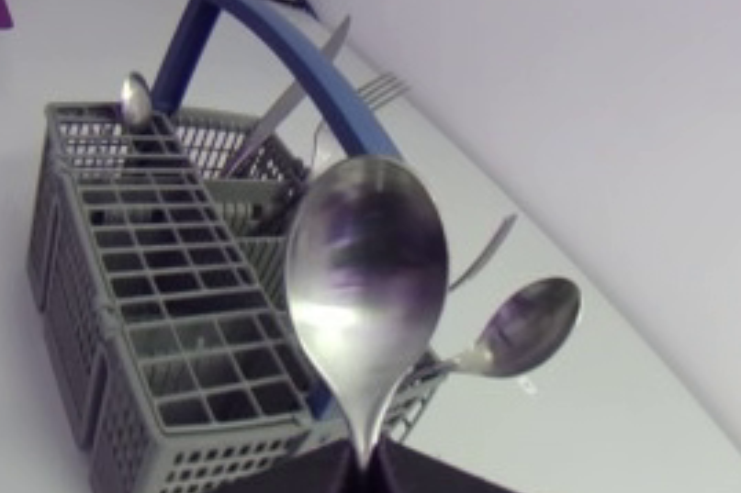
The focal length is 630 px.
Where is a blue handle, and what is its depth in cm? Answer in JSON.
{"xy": [301, 67], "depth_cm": 23.4}
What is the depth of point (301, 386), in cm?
24.7
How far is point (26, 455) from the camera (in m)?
0.282
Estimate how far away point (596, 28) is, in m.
0.711
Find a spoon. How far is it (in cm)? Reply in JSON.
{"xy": [370, 232], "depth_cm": 10.5}
